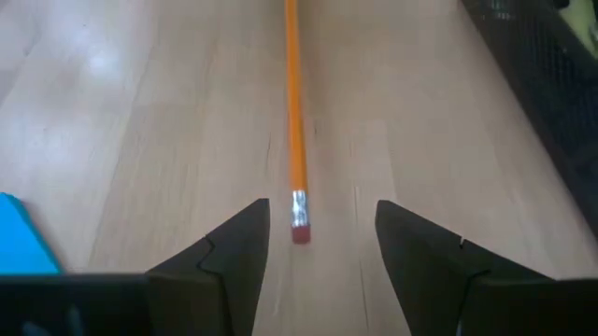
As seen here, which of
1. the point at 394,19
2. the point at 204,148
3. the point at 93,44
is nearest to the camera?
the point at 204,148

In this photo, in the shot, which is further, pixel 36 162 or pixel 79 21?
pixel 79 21

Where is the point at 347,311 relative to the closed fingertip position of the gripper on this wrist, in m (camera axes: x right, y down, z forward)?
(0.008, 0.036, 0.004)

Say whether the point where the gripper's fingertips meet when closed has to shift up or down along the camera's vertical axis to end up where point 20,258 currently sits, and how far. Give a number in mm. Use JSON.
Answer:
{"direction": "down", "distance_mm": 22}

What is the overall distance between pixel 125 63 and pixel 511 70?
0.725ft

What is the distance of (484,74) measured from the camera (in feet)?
0.502

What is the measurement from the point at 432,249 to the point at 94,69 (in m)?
0.223

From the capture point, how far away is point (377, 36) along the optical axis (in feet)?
0.575

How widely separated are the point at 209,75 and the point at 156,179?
69 mm

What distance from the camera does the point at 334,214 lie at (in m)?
0.131

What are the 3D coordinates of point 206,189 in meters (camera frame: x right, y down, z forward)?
(-0.043, 0.011, 0.145)

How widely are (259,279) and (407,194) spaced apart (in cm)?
7.4

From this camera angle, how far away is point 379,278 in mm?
117

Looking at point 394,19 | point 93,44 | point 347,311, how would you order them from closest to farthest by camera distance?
point 347,311 → point 394,19 → point 93,44

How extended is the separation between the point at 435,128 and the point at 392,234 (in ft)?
0.244

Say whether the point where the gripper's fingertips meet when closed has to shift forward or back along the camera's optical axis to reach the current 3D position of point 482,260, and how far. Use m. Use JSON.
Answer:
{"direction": "back", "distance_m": 0.045}

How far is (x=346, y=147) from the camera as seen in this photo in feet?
0.475

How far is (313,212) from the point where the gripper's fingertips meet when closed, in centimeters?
2.3

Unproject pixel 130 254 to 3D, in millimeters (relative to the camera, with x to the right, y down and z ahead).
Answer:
(-75, 39, 135)

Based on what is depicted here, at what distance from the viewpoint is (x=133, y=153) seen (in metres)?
0.161

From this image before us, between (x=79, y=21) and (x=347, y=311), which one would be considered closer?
(x=347, y=311)

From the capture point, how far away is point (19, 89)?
0.652ft

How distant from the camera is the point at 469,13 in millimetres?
172

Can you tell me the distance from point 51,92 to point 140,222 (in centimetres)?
12.2

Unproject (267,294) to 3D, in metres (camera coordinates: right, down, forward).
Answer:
(-0.012, 0.050, 0.120)

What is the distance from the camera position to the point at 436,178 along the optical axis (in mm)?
132
